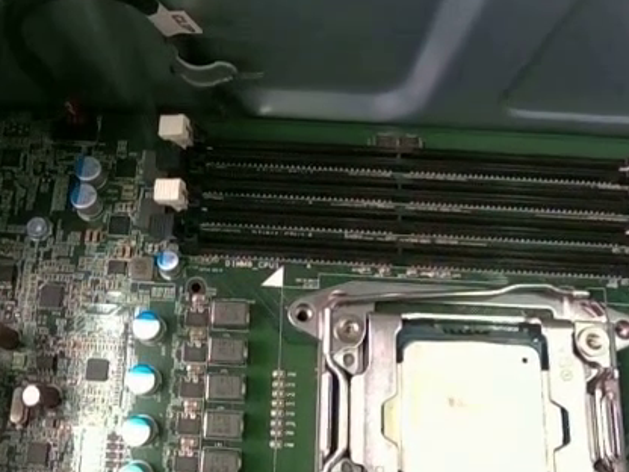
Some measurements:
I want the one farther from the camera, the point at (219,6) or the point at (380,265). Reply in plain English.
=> It's the point at (380,265).
